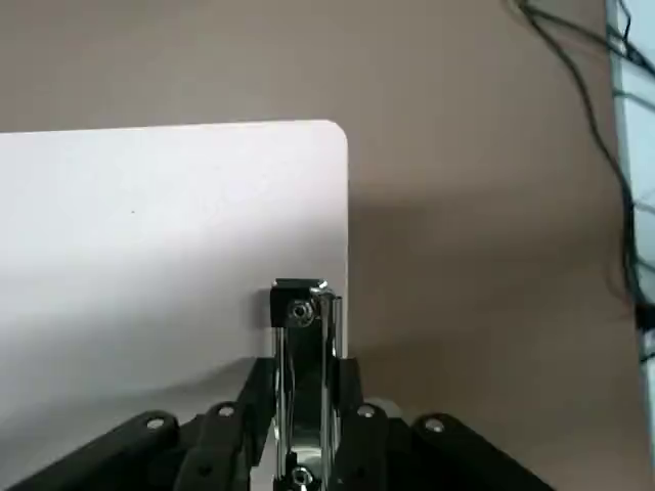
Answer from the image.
[request] sideways + vertical offset from gripper axis to the dark clip near (303, 306)
Give it in centimeters. Leave out the unit. Use signs: + is right and up.
[reply] (-0.1, +3.0)
